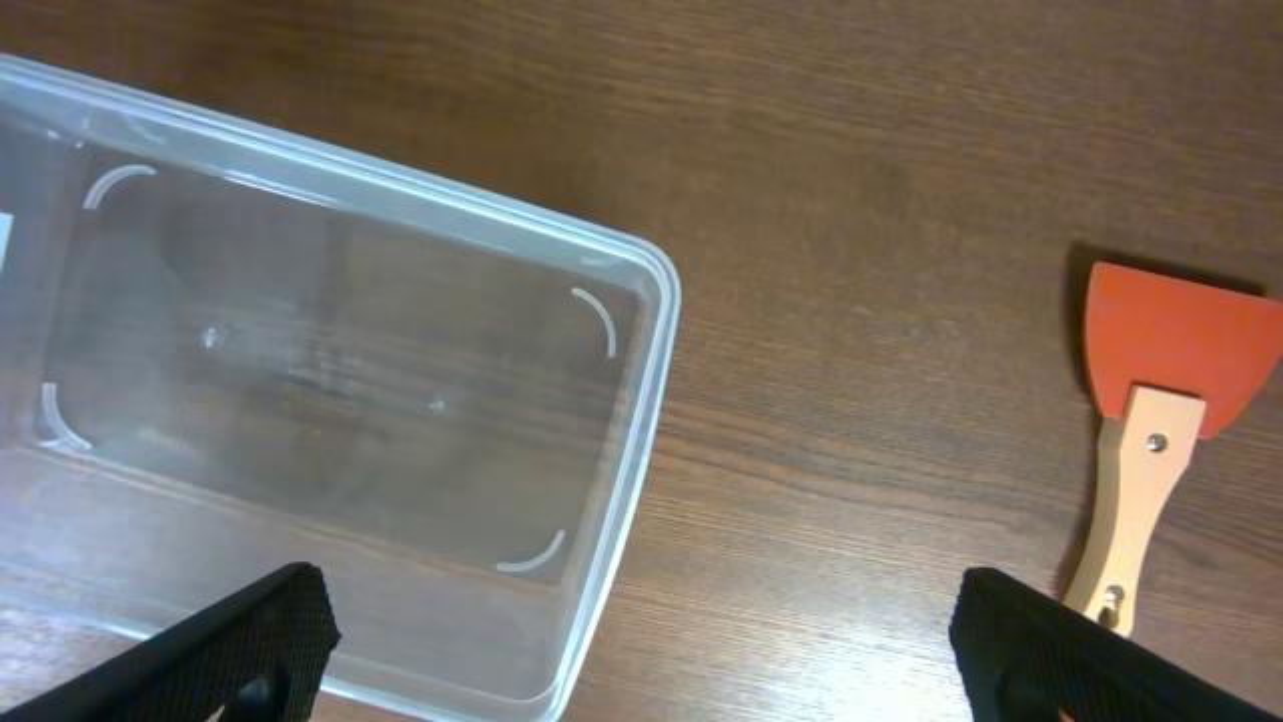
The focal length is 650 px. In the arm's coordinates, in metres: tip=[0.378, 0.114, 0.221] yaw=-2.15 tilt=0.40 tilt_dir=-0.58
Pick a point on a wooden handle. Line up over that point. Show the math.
Wooden handle: pixel (1147, 442)
Where the gripper would land: (636, 417)
Error right in the picture ≈ 0.247 m
Error up in the picture ≈ -0.008 m
Picture right, in the arm's axes = (cos(yaw), sin(yaw)) = (cos(-2.15), sin(-2.15)) = (-0.547, -0.837)
Picture up, in the arm's axes = (-sin(yaw), cos(yaw)) = (0.837, -0.547)
Move = error right × picture right + error up × picture up = 0.247 × (-0.547, -0.837) + (-0.008) × (0.837, -0.547) = (-0.142, -0.202) m
New position = tip + move = (0.378, 0.114) + (-0.142, -0.202) = (0.236, -0.088) m
Distance to move = √((-0.142)² + (-0.202)²) = 0.247 m
Lined up before moving (within 0.02 m)? 0.247 ≥ 0.02, so no
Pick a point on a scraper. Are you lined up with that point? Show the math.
Scraper: pixel (1183, 337)
Where the gripper would land: (636, 417)
Error right in the picture ≈ 0.261 m
Error up in the picture ≈ 0.042 m
Picture right, in the arm's axes = (cos(yaw), sin(yaw)) = (cos(-2.15), sin(-2.15)) = (-0.547, -0.837)
Picture up, in the arm's axes = (-sin(yaw), cos(yaw)) = (0.837, -0.547)
Move = error right × picture right + error up × picture up = 0.261 × (-0.547, -0.837) + 0.042 × (0.837, -0.547) = (-0.108, -0.241) m
New position = tip + move = (0.378, 0.114) + (-0.108, -0.241) = (0.270, -0.127) m
Distance to move = √((-0.108)² + (-0.241)²) = 0.264 m
Lined up (within 0.02 m)? 0.264 ≥ 0.02, so no
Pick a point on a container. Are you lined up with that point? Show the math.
Container: pixel (335, 351)
Where the gripper would land: (636, 417)
Error right in the picture ≈ -0.150 m
Error up in the picture ≈ 0.031 m
Picture right, in the arm's axes = (cos(yaw), sin(yaw)) = (cos(-2.15), sin(-2.15)) = (-0.547, -0.837)
Picture up, in the arm's axes = (-sin(yaw), cos(yaw)) = (0.837, -0.547)
Move = error right × picture right + error up × picture up = -0.150 × (-0.547, -0.837) + 0.031 × (0.837, -0.547) = (0.108, 0.109) m
New position = tip + move = (0.378, 0.114) + (0.108, 0.109) = (0.486, 0.223) m
Distance to move = √(0.108² + 0.109²) = 0.153 m
Lined up (within 0.02 m)? 0.153 ≥ 0.02, so no
